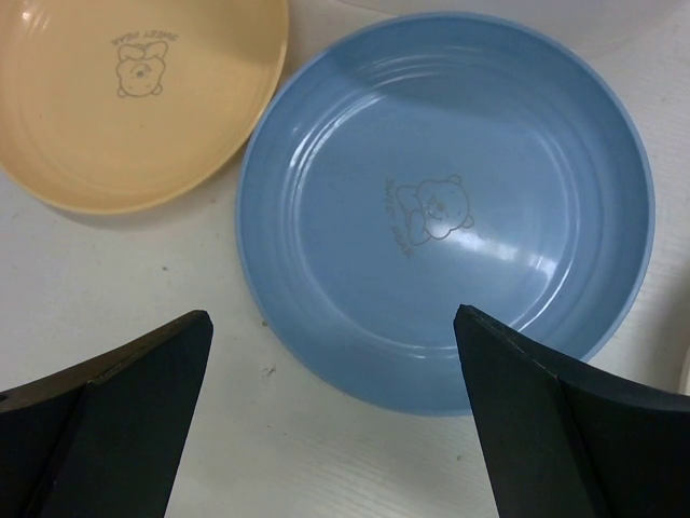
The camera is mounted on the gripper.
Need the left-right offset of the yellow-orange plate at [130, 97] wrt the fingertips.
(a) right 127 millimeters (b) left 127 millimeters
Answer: b
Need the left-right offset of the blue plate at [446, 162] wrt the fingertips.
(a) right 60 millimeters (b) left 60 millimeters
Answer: a
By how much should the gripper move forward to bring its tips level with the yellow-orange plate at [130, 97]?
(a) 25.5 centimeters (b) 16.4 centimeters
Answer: b
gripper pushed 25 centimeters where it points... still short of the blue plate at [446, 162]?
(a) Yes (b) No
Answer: b
